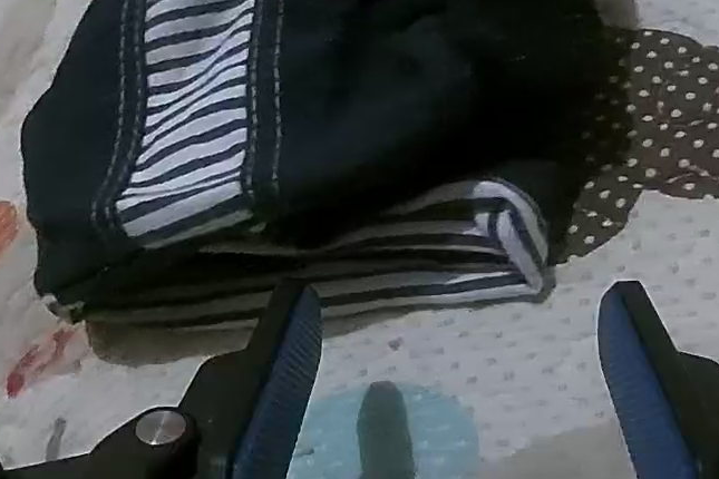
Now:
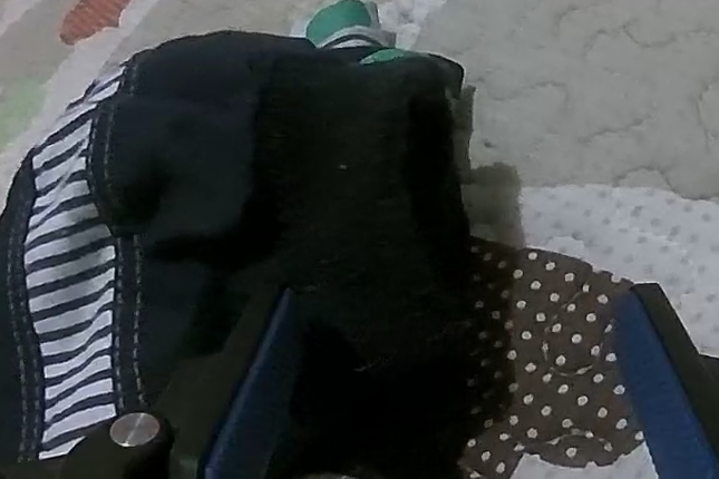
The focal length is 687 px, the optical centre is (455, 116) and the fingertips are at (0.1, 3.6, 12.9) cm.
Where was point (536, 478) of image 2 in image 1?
[655, 210]
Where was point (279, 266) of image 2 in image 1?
out of view
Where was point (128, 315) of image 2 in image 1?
[268, 31]
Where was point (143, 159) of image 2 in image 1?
out of view
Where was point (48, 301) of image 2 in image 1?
[171, 28]
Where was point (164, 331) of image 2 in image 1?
[300, 50]
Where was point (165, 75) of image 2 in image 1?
out of view
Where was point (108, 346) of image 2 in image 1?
[240, 61]
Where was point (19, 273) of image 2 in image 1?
[138, 7]
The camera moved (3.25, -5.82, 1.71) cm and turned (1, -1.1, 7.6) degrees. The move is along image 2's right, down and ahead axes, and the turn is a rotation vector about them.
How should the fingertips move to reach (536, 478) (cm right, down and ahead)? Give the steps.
Same point in image 1: (655, 210)
Lens distortion: too large to triangulate
Depth by eye ≈ 12.8 cm
Right of the camera ≈ 1.7 cm
Down from the camera ≈ 7.5 cm
Offset = (right, down, depth) - fingertips = (1.7, 7.5, 12.8) - (0.1, 3.6, 12.9) = (1.6, 3.9, -0.1) cm
Between the fingers? no
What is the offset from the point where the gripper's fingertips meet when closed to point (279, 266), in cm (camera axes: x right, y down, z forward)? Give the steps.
Same point in image 1: out of view, so can't triangulate
Depth by eye ≈ 13.5 cm
Right of the camera ≈ -3.6 cm
Down from the camera ≈ 3.1 cm
Offset = (right, down, depth) - fingertips = (-3.6, 3.1, 13.5) - (0.1, 3.6, 12.9) = (-3.7, -0.5, 0.6) cm
Between the fingers? maybe
